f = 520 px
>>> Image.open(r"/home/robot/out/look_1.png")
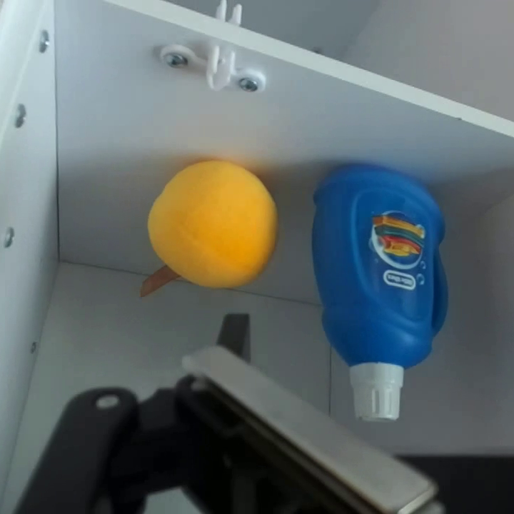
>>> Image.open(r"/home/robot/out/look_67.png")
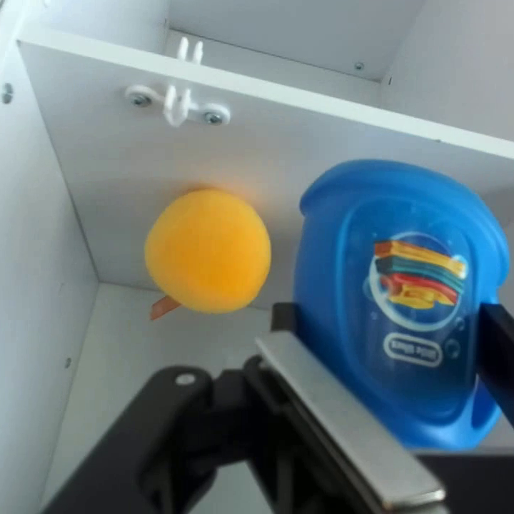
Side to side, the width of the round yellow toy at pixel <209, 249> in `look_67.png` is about 2.5 inches.
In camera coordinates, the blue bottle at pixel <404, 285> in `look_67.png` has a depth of 5.7 inches.
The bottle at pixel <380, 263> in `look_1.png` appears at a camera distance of 9.6 inches.
